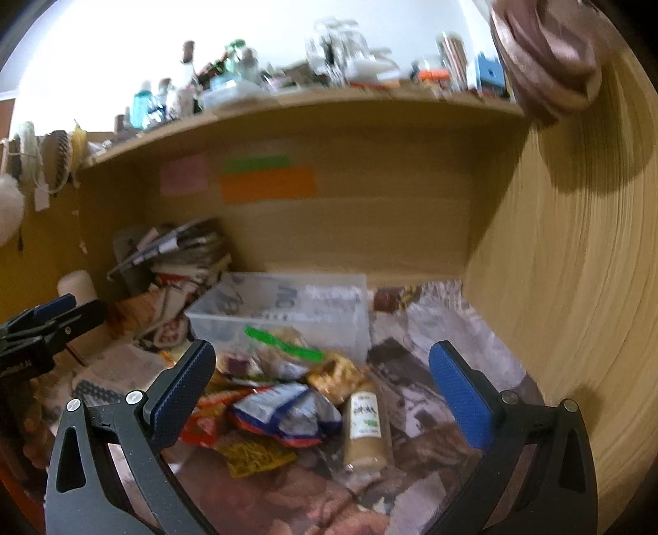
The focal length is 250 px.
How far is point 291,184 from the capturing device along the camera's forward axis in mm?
475

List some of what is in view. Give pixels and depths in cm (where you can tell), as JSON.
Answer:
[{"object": "paper-covered desk", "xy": [410, 367], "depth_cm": 31.2}, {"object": "tan bar", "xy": [366, 428], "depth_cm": 18.2}, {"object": "clear plastic box", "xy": [329, 312]}]

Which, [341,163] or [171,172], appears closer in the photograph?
[341,163]

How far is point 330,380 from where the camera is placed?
236 millimetres

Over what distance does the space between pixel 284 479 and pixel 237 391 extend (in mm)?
98

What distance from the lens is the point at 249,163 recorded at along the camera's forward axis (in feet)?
1.537

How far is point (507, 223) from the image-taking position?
0.299 meters

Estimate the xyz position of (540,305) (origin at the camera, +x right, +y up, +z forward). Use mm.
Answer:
(263, -39, 222)

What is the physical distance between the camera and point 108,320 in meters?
0.384

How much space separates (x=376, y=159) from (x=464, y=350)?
362 millimetres

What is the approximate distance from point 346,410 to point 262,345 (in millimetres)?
106

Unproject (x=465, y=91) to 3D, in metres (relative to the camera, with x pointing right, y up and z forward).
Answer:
(0.159, 0.201, 0.194)

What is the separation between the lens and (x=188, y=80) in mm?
267

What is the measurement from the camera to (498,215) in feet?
1.071

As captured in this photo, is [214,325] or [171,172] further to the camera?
[171,172]

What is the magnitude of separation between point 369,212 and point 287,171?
17.9 centimetres

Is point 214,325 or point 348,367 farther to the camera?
point 214,325

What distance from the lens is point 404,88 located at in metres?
0.207
